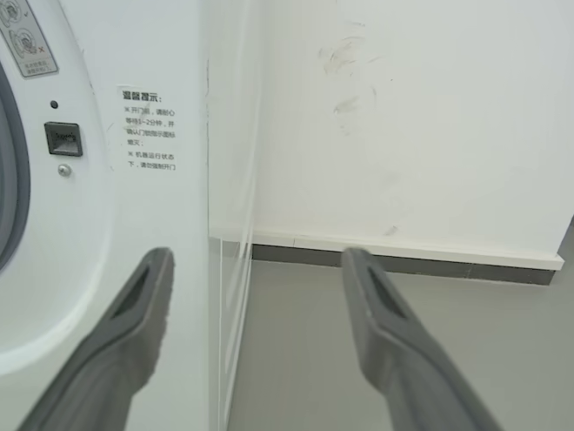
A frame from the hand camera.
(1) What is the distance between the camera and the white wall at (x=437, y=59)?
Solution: 80.8 centimeters
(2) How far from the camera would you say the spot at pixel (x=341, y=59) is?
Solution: 81.8 centimeters
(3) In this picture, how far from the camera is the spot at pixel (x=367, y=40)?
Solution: 80.1 centimeters
